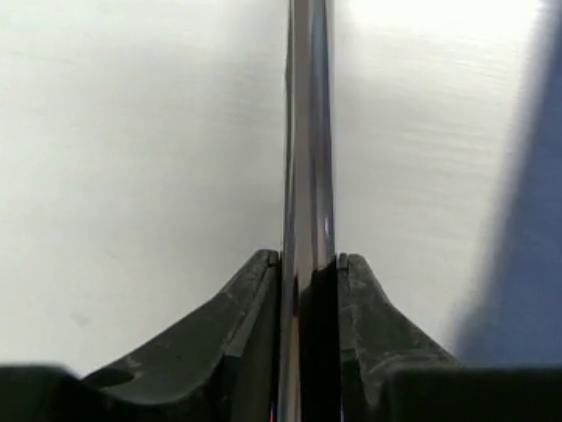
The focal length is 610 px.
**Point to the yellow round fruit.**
Not in frame

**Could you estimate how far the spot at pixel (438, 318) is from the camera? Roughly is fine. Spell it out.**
Two hundred forty-five millimetres

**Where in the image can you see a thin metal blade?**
(310, 53)

